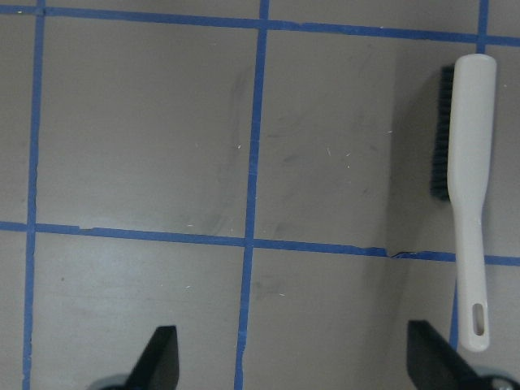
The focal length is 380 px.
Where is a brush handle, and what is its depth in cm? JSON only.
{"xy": [475, 69], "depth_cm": 35.5}
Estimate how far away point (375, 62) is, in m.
0.406
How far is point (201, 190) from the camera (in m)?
0.417
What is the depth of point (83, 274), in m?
0.424
